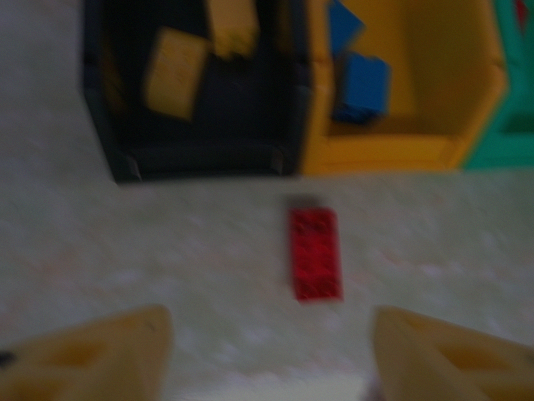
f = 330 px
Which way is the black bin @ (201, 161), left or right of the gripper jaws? left
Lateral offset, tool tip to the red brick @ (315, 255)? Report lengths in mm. 30 to the right
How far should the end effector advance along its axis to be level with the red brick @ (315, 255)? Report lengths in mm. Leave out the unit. 113
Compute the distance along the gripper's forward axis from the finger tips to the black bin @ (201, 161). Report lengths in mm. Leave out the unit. 124
